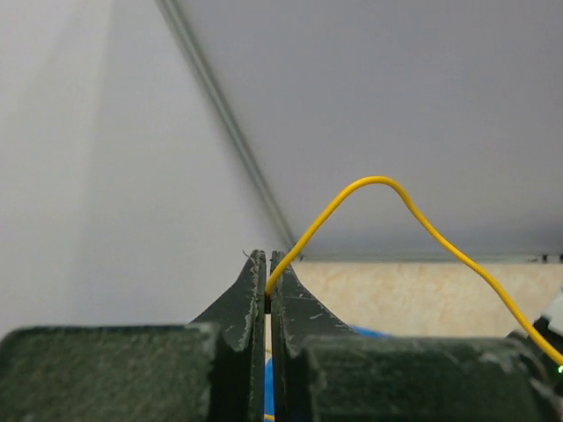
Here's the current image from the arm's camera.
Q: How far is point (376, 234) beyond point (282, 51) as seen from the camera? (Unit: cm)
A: 21.5 cm more distance.
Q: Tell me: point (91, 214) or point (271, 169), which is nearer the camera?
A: I'd say point (91, 214).
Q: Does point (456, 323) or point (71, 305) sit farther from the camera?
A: Point (456, 323) is the more distant one.
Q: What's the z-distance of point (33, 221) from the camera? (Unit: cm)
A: 60.3 cm from the camera.
